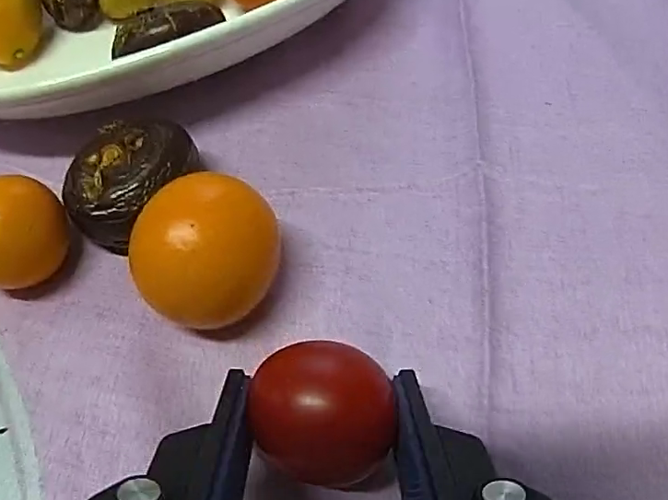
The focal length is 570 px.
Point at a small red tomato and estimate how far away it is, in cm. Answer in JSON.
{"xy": [323, 424], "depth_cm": 10.1}
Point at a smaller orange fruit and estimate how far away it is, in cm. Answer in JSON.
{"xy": [12, 231], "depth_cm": 14.2}
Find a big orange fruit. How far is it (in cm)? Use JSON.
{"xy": [204, 250], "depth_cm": 12.6}
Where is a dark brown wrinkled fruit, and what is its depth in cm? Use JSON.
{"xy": [125, 180], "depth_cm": 15.1}
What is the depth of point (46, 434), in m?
0.13
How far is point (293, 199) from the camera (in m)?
0.17
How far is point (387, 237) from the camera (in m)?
0.16
